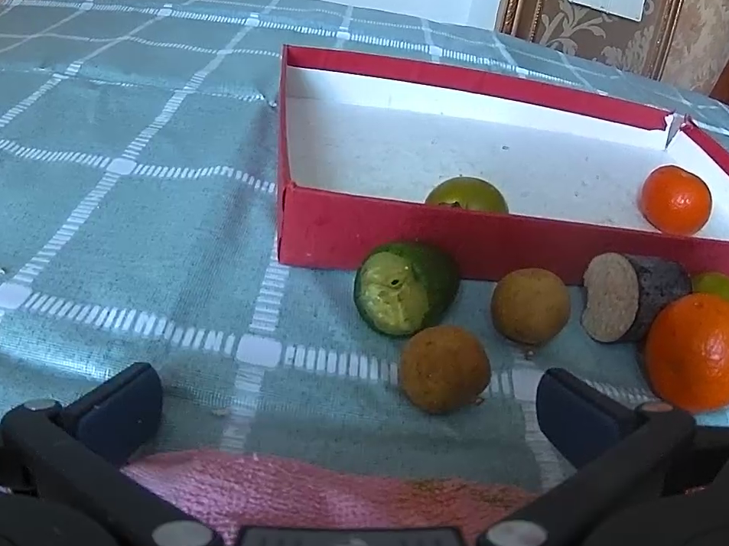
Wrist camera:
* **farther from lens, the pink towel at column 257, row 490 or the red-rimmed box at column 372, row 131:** The red-rimmed box
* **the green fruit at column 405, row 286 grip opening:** 0.032 m
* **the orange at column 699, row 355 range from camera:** 0.160 m
